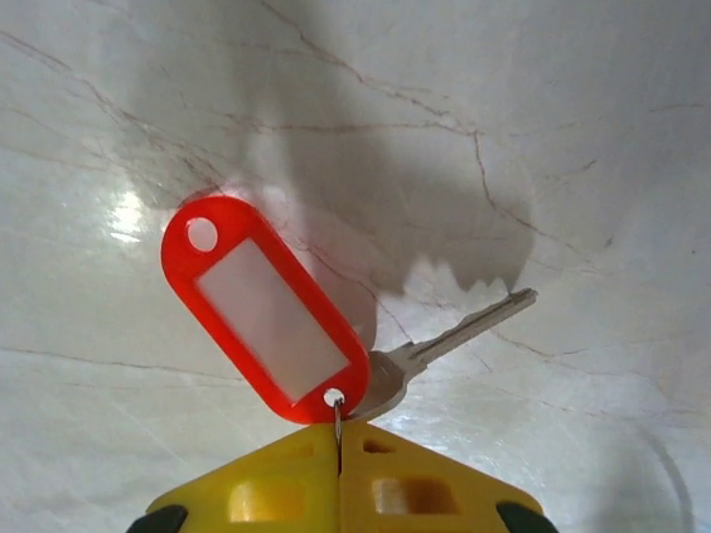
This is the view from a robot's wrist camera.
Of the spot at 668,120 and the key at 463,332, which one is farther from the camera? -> the key at 463,332
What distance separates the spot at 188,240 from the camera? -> 8.8 cm
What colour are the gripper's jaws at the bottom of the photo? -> The gripper's jaws are yellow.
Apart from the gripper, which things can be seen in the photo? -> A metal key and a red plastic tag on a ring can be seen against a pale, veined surface.
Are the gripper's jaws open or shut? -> Shut
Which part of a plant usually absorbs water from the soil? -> The roots usually absorb water from the soil.
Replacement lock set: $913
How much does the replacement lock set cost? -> $913
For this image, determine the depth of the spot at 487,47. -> 8.0 cm
